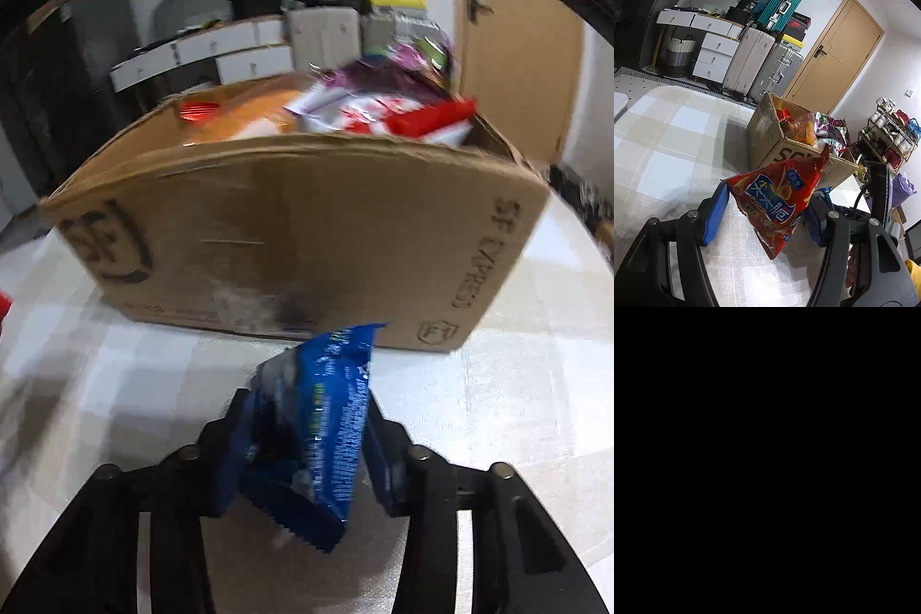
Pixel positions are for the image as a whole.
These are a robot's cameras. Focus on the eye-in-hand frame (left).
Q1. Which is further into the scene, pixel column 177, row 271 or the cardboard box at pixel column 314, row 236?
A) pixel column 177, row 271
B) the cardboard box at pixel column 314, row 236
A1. A

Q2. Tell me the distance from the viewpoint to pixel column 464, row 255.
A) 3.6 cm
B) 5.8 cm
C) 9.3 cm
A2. C

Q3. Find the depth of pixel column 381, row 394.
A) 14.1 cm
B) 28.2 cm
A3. A

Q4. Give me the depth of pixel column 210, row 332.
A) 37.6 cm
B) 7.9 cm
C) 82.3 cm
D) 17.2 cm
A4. D

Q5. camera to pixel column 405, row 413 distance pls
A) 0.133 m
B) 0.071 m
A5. A

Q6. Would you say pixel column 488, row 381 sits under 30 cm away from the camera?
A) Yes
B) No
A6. A

